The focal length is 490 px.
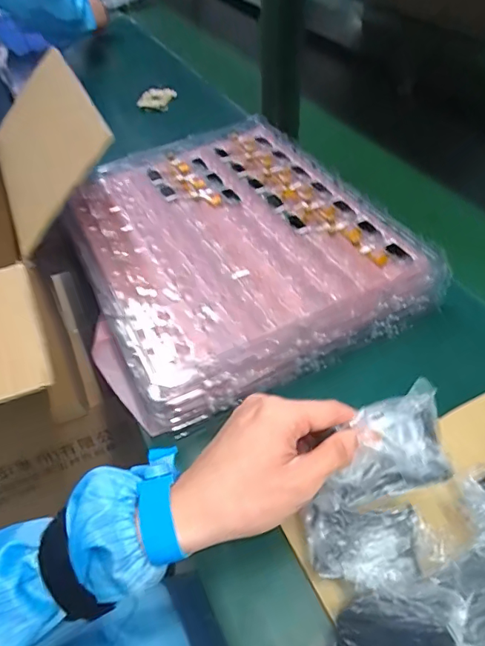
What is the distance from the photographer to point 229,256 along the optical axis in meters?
0.50

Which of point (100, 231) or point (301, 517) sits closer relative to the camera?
point (301, 517)

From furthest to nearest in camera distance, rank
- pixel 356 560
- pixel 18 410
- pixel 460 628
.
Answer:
pixel 18 410 > pixel 356 560 > pixel 460 628

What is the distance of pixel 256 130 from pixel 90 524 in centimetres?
55.3

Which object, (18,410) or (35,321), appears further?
(18,410)

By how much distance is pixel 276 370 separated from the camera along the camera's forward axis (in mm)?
419

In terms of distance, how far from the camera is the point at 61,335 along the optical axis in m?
0.58

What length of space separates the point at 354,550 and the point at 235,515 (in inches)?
3.84

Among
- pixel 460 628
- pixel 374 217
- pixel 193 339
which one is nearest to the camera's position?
pixel 460 628

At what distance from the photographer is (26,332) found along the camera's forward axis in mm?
519

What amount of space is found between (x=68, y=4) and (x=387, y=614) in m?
1.20

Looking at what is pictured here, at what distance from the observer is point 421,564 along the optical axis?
319mm

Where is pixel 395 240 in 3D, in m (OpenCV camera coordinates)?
(0.153, -0.083, 0.486)

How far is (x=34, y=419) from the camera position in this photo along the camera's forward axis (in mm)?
647

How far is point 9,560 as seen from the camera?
285 mm

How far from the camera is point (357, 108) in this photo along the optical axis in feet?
4.97

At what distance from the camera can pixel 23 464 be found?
2.326 ft

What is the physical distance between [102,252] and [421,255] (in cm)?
32.3

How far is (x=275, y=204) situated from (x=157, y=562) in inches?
15.28

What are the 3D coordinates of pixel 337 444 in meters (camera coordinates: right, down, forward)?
(0.060, 0.077, 0.307)

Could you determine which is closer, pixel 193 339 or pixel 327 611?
pixel 327 611

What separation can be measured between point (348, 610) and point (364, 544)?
0.139 ft

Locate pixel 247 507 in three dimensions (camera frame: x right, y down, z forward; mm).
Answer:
(3, 106, 278)
